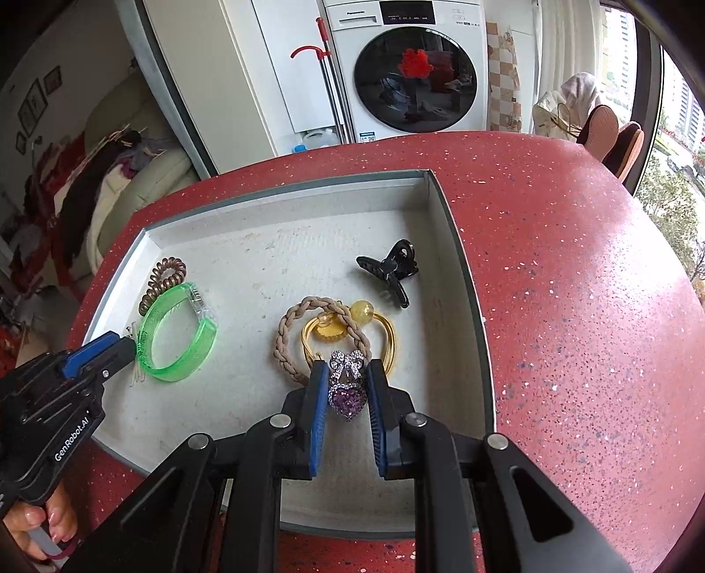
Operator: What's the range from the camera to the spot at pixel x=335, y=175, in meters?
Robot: about 0.258 meters
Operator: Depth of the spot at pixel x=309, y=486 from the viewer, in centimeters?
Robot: about 10.8 centimeters
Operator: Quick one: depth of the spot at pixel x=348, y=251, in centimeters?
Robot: about 18.7 centimeters
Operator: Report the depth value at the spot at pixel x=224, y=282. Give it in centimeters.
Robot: about 19.4 centimeters
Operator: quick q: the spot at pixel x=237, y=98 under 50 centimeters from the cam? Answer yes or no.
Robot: no
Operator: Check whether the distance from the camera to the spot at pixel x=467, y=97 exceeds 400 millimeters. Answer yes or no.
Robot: yes
